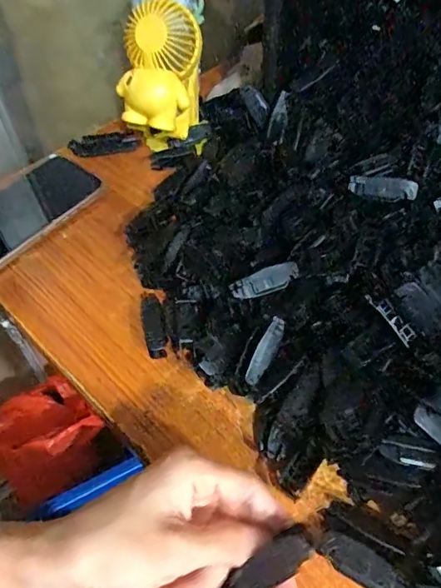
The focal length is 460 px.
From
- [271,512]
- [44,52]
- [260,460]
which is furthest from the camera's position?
[44,52]

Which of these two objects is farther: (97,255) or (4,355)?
(4,355)

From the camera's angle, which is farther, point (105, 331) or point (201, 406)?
point (105, 331)

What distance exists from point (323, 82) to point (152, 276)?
241 millimetres

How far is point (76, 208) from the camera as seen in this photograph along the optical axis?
1.459 feet

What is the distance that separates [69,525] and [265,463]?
0.13m

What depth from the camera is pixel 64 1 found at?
2.430ft

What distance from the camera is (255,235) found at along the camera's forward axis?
35.7cm

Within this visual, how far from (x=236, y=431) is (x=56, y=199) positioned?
32.7 centimetres

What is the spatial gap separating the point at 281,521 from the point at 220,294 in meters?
0.17

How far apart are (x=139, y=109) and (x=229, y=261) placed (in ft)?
0.60

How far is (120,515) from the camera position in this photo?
0.714 ft

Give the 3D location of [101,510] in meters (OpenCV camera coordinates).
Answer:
(-0.058, 0.104, 0.223)

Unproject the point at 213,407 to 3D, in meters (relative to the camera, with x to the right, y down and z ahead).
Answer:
(-0.005, 0.082, 0.333)

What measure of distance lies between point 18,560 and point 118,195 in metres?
0.33

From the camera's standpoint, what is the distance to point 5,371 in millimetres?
1098

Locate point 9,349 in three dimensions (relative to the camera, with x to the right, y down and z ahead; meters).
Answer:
(-0.505, 0.132, 1.107)

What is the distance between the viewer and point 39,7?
75.1 centimetres

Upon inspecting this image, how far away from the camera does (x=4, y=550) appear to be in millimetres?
230

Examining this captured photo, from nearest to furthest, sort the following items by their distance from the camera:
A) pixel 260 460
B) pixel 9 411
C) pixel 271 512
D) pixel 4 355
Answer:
pixel 271 512, pixel 260 460, pixel 9 411, pixel 4 355

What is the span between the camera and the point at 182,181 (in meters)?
0.44

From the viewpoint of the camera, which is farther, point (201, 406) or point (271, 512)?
point (201, 406)

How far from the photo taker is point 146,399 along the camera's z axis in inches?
13.34
